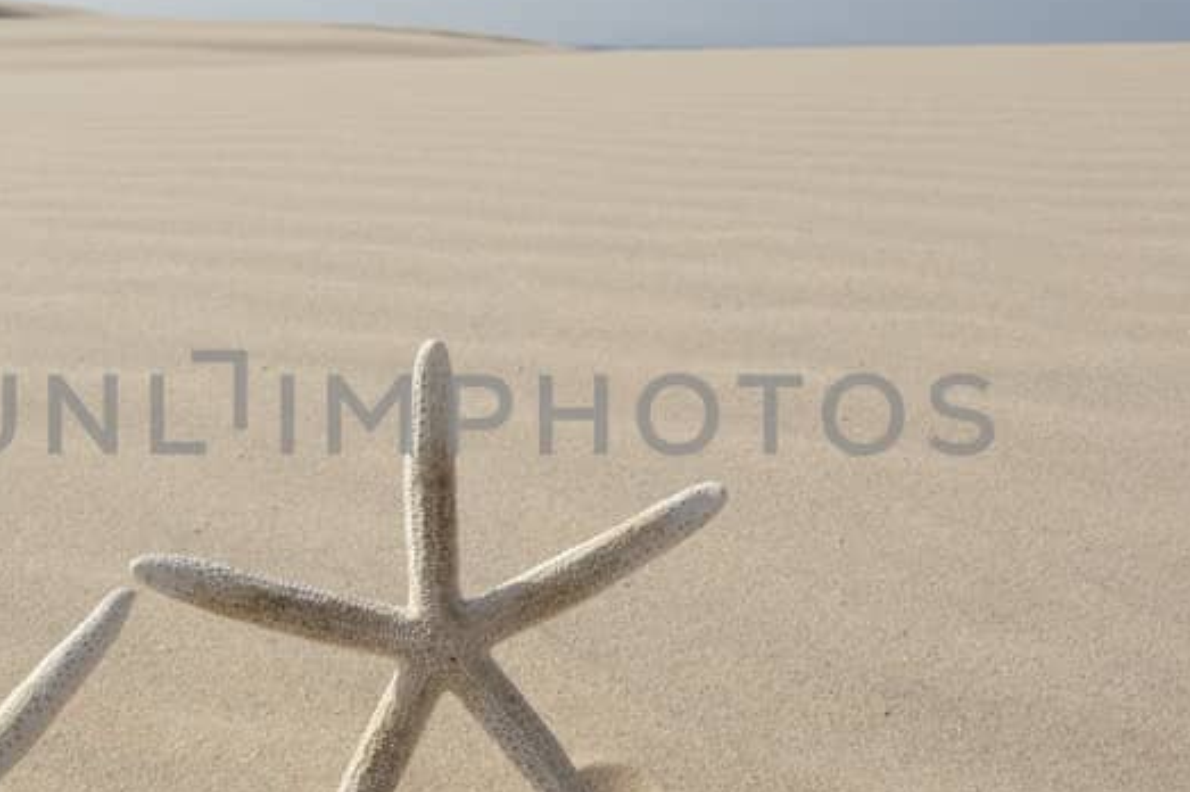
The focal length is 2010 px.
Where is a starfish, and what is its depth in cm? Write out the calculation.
Pixel: (438, 627)
Opposite edges: (155, 590), (722, 504)
Size in pixels = √((722 − 155)² + (590 − 504)²) = 573 px
Physical size ≈ 14.0 cm
Depth = focal length × physical size / size in pixels = 2010 × 14.0 / 573 = 49.1 cm
